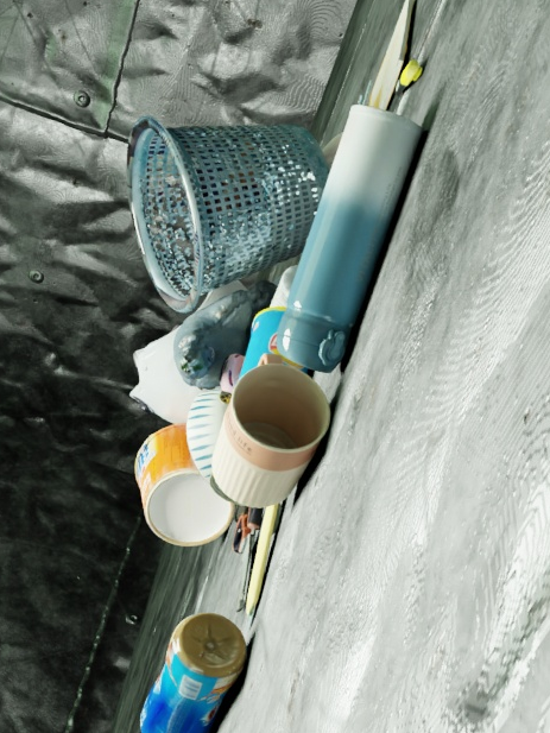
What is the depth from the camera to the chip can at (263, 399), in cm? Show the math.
Opposite edges: (278, 310), (226, 499)
Actual size parallel to the image plane ≈ 20.0 cm
Size in the image = sqrt((278 - 226)^2 + (499 - 310)^2) = 196 px
Focal length ≈ 1090 px
Depth = focal length * actual size / size in the image = 1090 * 20.0 / 196 = 111.2 cm
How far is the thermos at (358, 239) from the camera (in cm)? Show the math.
Opposite edges: (388, 110), (301, 365)
Actual size parallel to the image plane ≈ 22.6 cm
Size in the image = sqrt((388 - 301)^2 + (365 - 110)^2) = 269 px
Depth = focal length * actual size / size in the image = 1090 * 22.6 / 269 = 91.6 cm
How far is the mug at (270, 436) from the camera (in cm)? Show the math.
Opposite edges: (295, 368), (243, 507)
Actual size parallel to the image plane ≈ 12.6 cm
Size in the image = sqrt((295 - 243)^2 + (507 - 368)^2) = 148 px
Depth = focal length * actual size / size in the image = 1090 * 12.6 / 148 = 92.8 cm
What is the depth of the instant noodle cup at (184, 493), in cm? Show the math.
Opposite edges: (149, 435), (215, 541)
Actual size parallel to the image plane ≈ 17.0 cm
Size in the image = sqrt((215 - 149)^2 + (541 - 435)^2) = 125 px
Depth = focal length * actual size / size in the image = 1090 * 17.0 / 125 = 148.2 cm
